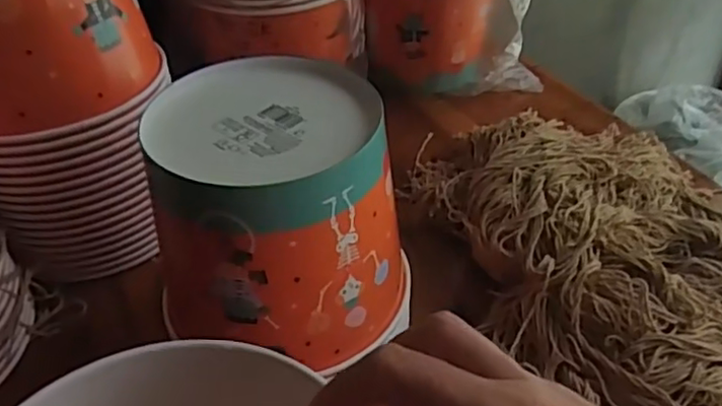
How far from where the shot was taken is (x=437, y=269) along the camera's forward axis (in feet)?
1.70

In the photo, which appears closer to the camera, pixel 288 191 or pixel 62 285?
pixel 288 191

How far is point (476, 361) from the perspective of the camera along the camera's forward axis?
0.717ft

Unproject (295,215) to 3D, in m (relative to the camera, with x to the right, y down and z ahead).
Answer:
(-0.032, 0.006, 0.324)

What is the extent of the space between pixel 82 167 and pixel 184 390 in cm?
22.2

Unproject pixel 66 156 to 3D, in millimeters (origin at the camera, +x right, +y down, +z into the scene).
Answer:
(-201, -31, 457)

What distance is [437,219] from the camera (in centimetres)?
52.2

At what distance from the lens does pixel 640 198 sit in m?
0.50

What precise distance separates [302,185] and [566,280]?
7.52 inches

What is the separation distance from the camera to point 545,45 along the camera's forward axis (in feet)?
3.81

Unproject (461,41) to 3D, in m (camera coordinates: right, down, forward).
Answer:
(0.103, -0.165, 0.667)

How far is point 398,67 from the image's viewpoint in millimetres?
690

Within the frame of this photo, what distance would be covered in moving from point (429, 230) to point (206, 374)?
25.5cm

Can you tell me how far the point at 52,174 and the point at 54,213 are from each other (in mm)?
28

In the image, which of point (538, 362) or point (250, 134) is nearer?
point (250, 134)

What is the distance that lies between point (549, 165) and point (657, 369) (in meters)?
0.17

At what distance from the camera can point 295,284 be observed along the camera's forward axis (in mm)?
345

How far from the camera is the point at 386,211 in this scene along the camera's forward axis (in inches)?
14.69

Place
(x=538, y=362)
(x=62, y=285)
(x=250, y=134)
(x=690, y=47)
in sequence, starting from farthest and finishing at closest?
(x=690, y=47), (x=62, y=285), (x=538, y=362), (x=250, y=134)

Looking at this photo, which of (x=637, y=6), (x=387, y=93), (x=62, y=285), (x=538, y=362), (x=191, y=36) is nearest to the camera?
(x=538, y=362)

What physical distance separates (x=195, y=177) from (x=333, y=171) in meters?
0.07

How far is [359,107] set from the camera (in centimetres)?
37.0
